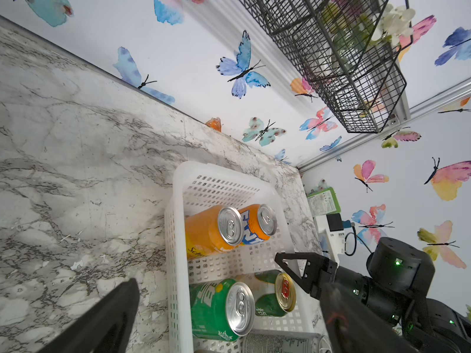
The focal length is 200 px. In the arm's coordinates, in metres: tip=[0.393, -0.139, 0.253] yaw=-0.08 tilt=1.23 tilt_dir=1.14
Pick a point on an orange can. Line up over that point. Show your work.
Orange can: pixel (213, 228)
Where the gripper would land: (91, 314)
Offset right in the image ≈ 0.087 m
Offset up in the image ≈ 0.090 m
Image right, in the arm's axes = (cos(yaw), sin(yaw)) = (cos(-0.08), sin(-0.08)) = (0.997, -0.080)
Image up, in the arm's axes = (-sin(yaw), cos(yaw)) = (0.080, 0.997)
Move = offset right * image right + offset up * image up = 0.087 * (0.997, -0.080) + 0.090 * (0.080, 0.997) = (0.094, 0.083) m
New position = tip + move = (0.393, -0.139) + (0.094, 0.083) = (0.487, -0.056) m
Distance to move = sqrt(0.094^2 + 0.083^2) = 0.125 m
Lined up to begin with (within 0.02 m)? 0.125 >= 0.02, so no
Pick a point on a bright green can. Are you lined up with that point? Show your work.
Bright green can: pixel (223, 309)
Where the gripper would land: (91, 314)
Offset right in the image ≈ 0.114 m
Offset up in the image ≈ 0.004 m
Image right, in the arm's axes = (cos(yaw), sin(yaw)) = (cos(-0.08), sin(-0.08)) = (0.997, -0.080)
Image up, in the arm's axes = (-sin(yaw), cos(yaw)) = (0.080, 0.997)
Move = offset right * image right + offset up * image up = 0.114 * (0.997, -0.080) + 0.004 * (0.080, 0.997) = (0.114, -0.005) m
New position = tip + move = (0.393, -0.139) + (0.114, -0.005) = (0.507, -0.144) m
Distance to move = sqrt(0.114^2 + (-0.005)^2) = 0.114 m
Lined up (within 0.02 m)? 0.114 >= 0.02, so no
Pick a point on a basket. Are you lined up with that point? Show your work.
Basket: pixel (207, 185)
Where the gripper would land: (91, 314)
Offset right in the image ≈ 0.083 m
Offset up in the image ≈ 0.160 m
Image right, in the arm's axes = (cos(yaw), sin(yaw)) = (cos(-0.08), sin(-0.08)) = (0.997, -0.080)
Image up, in the arm's axes = (-sin(yaw), cos(yaw)) = (0.080, 0.997)
Move = offset right * image right + offset up * image up = 0.083 * (0.997, -0.080) + 0.160 * (0.080, 0.997) = (0.096, 0.153) m
New position = tip + move = (0.393, -0.139) + (0.096, 0.153) = (0.489, 0.014) m
Distance to move = sqrt(0.096^2 + 0.153^2) = 0.181 m
Lined up (within 0.02 m)? 0.181 >= 0.02, so no
